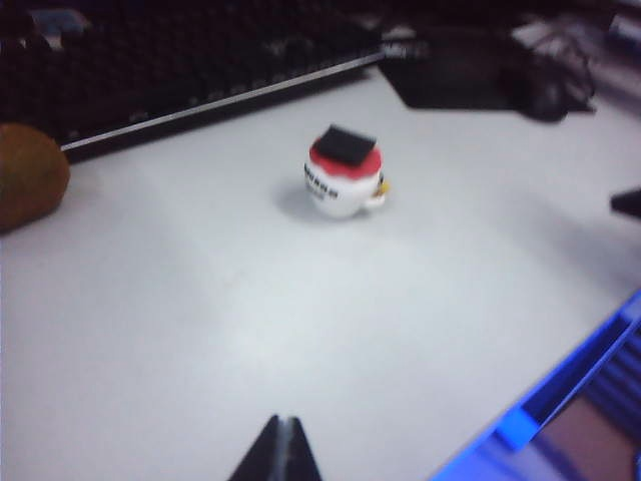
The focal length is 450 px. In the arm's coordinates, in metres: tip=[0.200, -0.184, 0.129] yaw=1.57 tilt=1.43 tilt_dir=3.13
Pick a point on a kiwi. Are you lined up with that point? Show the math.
Kiwi: at (30, 176)
Going straight down, the gripper lands: below the image
Offset right in the image ≈ -0.164 m
Offset up in the image ≈ 0.184 m
Image right, in the arm's axes = (cos(yaw), sin(yaw)) = (cos(1.57), sin(1.57)) = (0.001, 1.000)
Image up, in the arm's axes = (-sin(yaw), cos(yaw)) = (-1.000, 0.001)
Move = offset right × image right + offset up × image up = -0.164 × (0.001, 1.000) + 0.184 × (-1.000, 0.001) = (-0.184, -0.164) m
Target = tip + move = (0.200, -0.184) + (-0.184, -0.164) = (0.016, -0.348) m
Distance to move = √((-0.184)² + (-0.164)²) = 0.246 m
Lined up (within 0.02 m)? 0.246 ≥ 0.02, so no
